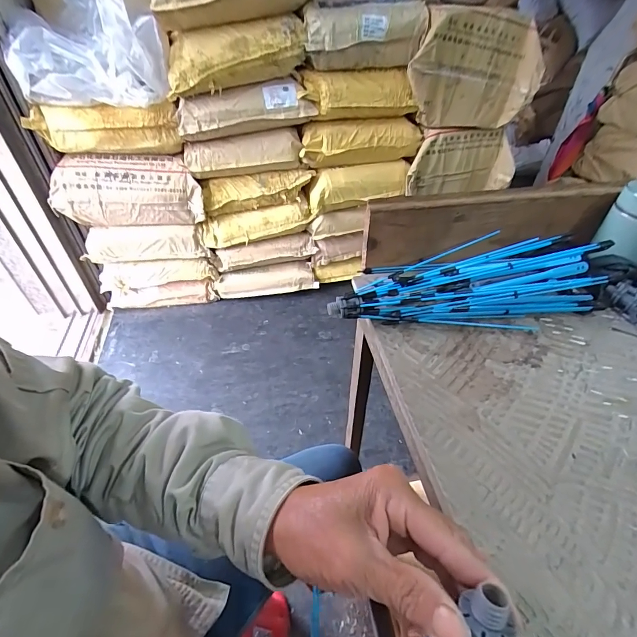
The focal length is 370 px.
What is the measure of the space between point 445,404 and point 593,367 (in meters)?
0.17

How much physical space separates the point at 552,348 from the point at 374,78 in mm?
1099

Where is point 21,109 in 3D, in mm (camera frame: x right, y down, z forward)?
(-816, -573, 1020)

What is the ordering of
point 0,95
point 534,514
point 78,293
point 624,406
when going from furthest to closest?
point 78,293 > point 0,95 > point 624,406 > point 534,514

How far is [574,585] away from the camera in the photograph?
24.8cm

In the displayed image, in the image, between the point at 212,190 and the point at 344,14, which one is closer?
the point at 344,14

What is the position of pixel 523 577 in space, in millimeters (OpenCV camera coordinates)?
(139, 175, 251)

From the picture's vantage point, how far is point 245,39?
101.8 cm

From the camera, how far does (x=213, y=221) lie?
1.35m

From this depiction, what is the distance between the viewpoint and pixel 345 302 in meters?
0.41

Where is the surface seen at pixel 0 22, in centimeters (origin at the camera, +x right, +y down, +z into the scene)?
(-80.3, -74.8, 94.1)

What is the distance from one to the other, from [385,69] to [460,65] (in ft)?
0.73

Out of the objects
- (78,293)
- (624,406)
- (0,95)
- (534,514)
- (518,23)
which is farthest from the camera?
(78,293)

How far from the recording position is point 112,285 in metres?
1.38

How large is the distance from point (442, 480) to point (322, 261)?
1.27 metres

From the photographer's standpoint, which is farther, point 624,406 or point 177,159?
point 177,159

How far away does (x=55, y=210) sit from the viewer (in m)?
1.20

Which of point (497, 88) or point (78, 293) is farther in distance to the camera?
point (78, 293)

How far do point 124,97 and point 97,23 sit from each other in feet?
0.62

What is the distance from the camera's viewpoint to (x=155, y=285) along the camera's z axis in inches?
56.37

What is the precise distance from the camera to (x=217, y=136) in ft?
3.83

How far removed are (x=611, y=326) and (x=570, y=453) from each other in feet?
0.64

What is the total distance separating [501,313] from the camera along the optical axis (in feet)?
1.41
